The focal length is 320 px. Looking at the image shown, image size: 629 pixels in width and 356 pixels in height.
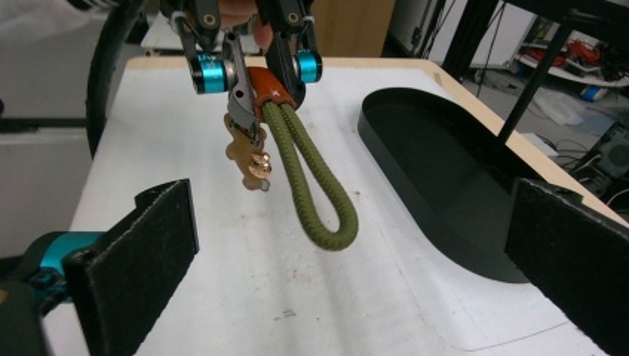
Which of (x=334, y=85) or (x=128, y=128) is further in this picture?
(x=334, y=85)

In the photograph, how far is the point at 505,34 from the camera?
207.1 centimetres

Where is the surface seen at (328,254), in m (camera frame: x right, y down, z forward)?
(0.012, 0.066, 0.277)

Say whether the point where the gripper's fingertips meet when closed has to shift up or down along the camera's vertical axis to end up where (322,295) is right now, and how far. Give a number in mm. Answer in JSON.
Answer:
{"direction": "down", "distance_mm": 85}

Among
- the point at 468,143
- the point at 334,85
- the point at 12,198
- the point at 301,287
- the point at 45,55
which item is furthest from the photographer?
the point at 45,55

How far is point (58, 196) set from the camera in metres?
1.083

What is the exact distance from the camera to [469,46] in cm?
129.8

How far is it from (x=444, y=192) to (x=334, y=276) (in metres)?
0.170

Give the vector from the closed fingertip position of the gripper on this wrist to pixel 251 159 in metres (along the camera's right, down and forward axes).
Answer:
(-0.047, -0.018, 0.084)

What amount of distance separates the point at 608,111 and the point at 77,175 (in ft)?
10.077

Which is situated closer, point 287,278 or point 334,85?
point 287,278

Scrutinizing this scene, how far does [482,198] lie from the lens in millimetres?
354

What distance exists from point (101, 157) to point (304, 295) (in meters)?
0.253

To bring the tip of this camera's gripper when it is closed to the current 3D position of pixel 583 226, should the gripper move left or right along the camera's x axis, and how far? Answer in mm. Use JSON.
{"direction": "right", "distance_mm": 49}

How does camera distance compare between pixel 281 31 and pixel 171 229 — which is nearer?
pixel 171 229

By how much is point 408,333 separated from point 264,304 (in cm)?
10.8

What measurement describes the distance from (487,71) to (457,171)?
2479 mm

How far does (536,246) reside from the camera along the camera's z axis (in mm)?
81

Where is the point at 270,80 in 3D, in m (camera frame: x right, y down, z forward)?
(-0.020, -0.045, 0.150)

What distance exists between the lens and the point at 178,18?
0.466 feet

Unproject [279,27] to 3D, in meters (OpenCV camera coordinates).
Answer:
(-0.018, -0.076, 0.164)

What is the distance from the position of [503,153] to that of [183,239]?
0.398 meters

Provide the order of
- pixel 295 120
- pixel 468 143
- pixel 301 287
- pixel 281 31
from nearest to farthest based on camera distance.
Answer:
pixel 295 120 < pixel 281 31 < pixel 301 287 < pixel 468 143

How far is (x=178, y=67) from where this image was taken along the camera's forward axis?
1.622ft

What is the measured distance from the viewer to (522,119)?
1.957 metres

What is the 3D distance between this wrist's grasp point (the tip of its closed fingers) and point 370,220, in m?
0.208

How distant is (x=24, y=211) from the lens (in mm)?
1026
